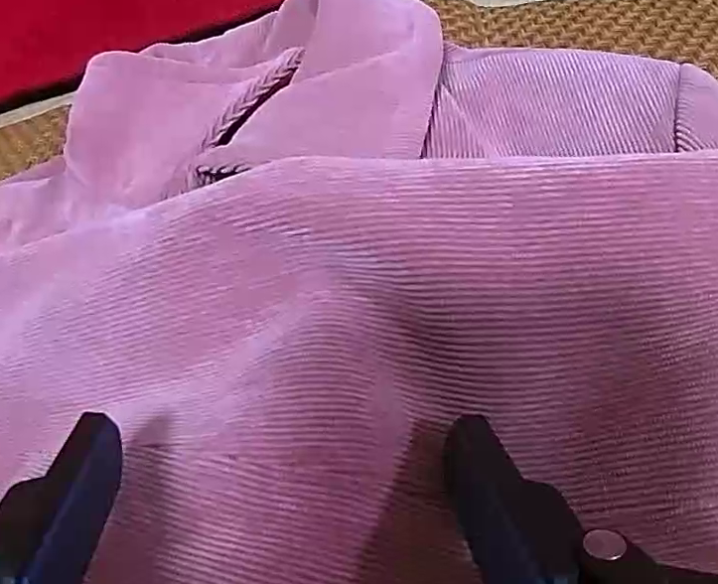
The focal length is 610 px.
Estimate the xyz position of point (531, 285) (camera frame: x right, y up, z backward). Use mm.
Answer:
(37, 1, -127)

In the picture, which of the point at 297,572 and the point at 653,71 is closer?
the point at 297,572

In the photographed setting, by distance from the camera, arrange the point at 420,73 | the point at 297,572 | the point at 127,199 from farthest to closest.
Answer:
the point at 127,199 > the point at 420,73 > the point at 297,572

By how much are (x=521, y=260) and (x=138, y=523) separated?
102mm

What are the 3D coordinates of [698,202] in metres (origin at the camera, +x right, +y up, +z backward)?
(0.080, 0.019, -0.126)

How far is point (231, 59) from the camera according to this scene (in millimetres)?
241

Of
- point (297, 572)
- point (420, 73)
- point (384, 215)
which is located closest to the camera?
point (297, 572)

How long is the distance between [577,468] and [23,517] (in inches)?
3.92

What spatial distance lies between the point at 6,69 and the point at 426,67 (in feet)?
1.13

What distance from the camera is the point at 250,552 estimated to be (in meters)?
0.12

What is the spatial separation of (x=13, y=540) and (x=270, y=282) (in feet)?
0.28

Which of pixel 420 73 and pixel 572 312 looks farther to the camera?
pixel 420 73

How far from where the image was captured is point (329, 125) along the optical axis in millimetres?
178

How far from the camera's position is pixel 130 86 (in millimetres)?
245

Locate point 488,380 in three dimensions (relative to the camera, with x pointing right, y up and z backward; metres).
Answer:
(0.027, -0.019, -0.126)

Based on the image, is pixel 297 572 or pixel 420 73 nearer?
pixel 297 572

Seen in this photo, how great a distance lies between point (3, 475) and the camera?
5.56 inches

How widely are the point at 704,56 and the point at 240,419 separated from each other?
232 millimetres

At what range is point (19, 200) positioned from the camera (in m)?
0.24

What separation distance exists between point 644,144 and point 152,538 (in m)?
0.16

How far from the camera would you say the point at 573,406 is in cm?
11.9

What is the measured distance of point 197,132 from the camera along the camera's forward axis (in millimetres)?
223

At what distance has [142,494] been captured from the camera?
5.02 inches
